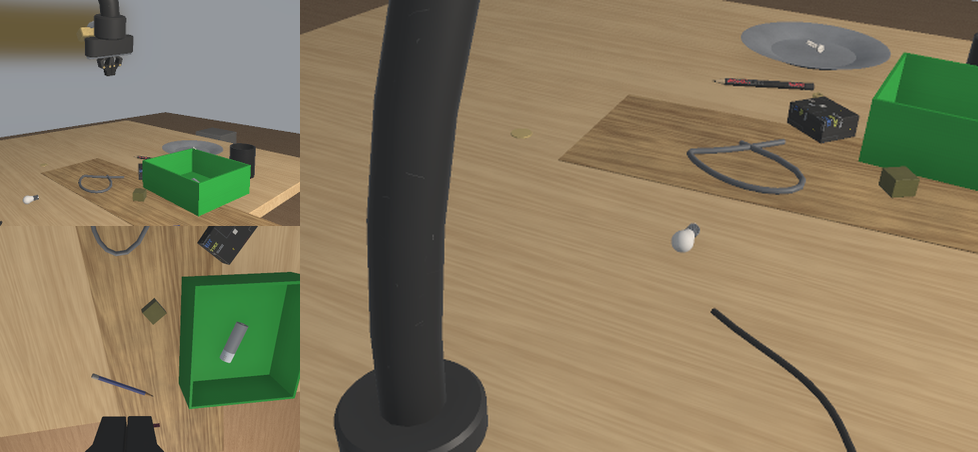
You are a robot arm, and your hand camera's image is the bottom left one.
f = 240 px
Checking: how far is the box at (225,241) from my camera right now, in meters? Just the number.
0.341
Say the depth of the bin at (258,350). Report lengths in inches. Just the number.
17.7
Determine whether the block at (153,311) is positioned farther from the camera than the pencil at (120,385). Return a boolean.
false
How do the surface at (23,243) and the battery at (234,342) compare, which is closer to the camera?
surface at (23,243)
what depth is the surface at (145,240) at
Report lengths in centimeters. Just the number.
35.3
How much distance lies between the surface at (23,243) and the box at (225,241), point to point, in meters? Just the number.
0.281
